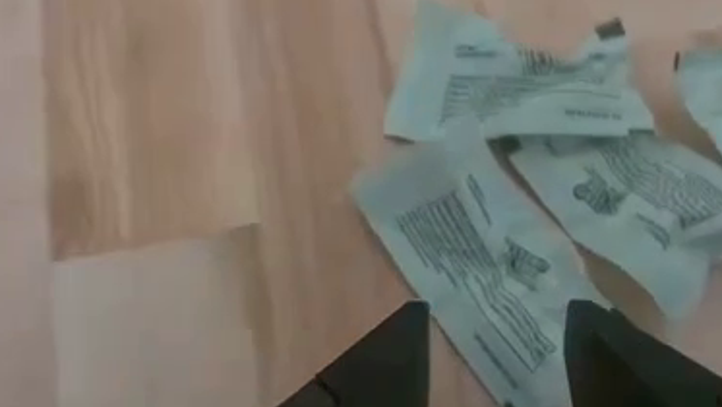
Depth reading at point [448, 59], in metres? 0.151
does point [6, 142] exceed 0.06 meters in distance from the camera Yes
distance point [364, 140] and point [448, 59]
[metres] 0.028
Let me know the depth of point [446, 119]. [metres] 0.146
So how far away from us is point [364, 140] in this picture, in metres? 0.148
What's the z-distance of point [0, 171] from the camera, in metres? 0.152
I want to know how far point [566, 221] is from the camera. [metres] 0.135
